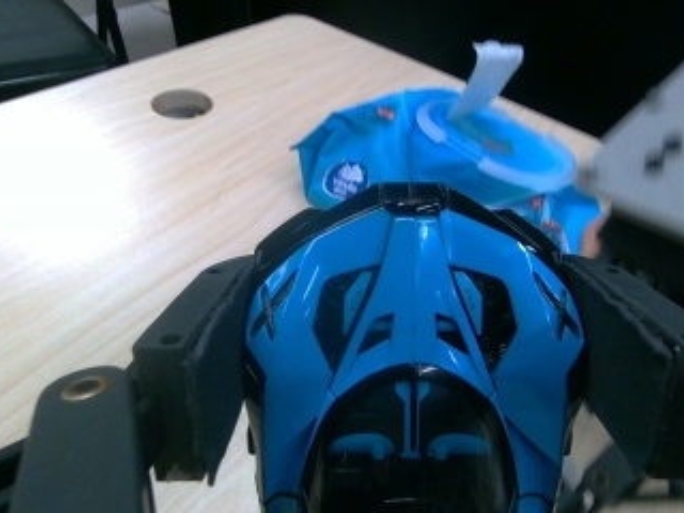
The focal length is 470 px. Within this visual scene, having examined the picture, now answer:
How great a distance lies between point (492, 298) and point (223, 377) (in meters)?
0.047

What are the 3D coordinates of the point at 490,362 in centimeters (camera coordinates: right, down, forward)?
(2.5, 1.8, 7.8)

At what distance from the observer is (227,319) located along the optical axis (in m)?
0.080

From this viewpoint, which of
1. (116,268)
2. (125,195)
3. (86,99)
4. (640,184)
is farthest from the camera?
(86,99)

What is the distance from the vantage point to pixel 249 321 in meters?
0.086

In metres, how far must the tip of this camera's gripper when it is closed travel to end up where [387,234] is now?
0.033

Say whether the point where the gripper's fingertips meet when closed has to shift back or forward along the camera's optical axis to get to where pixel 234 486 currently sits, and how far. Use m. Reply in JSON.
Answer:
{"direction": "forward", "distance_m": 0.085}

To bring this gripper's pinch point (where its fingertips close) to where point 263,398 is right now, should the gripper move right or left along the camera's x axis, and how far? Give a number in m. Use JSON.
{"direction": "left", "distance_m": 0.028}

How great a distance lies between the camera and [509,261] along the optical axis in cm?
7.9

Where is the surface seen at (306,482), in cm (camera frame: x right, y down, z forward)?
(-0.6, 3.8, 7.8)

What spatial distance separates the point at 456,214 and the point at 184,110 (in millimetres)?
363

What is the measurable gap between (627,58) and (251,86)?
1.657 feet

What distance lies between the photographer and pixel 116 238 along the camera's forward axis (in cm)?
28.6

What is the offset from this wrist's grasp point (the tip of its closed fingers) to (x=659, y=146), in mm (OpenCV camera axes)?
(76, -39, 15)

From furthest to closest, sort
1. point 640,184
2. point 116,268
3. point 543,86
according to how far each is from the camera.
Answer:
point 543,86
point 116,268
point 640,184

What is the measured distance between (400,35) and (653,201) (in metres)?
0.721

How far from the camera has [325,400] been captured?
0.078 metres

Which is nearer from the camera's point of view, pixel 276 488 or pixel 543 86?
pixel 276 488

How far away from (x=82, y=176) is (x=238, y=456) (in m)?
0.224

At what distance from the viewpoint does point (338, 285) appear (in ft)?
0.271

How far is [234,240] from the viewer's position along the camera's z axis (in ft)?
0.975

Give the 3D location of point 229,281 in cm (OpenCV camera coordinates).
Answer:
(-2.0, 0.4, 8.5)

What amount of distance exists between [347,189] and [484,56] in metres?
0.111

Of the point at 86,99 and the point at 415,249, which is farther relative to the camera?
the point at 86,99

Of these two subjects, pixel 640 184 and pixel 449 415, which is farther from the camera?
pixel 640 184

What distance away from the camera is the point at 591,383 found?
0.078 m

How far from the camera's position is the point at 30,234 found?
0.281 meters
